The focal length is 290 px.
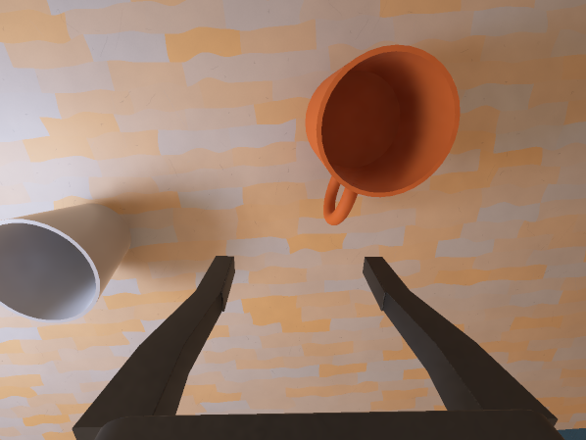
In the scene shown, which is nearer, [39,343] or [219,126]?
[219,126]

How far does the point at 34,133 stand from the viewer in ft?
0.807

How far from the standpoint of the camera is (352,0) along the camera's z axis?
0.220 metres

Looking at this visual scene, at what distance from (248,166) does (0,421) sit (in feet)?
1.588

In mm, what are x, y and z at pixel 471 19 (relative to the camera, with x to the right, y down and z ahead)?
(140, -157, 227)

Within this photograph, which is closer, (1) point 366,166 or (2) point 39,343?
(1) point 366,166

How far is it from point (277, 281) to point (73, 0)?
288 mm

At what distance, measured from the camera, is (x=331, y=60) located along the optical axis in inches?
9.22

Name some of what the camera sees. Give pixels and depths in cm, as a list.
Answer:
- mug (382, 124): 25.0 cm
- cup (50, 263): 25.7 cm

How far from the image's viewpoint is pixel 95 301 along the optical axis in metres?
0.220

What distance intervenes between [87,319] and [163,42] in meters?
0.297

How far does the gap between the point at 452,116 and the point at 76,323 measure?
41.1 centimetres

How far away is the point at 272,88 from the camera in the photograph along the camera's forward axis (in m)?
0.240

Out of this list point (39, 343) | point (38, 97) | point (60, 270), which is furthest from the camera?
point (39, 343)

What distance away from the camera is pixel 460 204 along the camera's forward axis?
0.283 m

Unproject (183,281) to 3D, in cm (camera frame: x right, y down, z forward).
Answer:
(-11.7, 6.6, 30.4)

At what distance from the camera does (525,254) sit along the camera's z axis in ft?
1.005

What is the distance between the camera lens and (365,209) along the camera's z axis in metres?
0.281
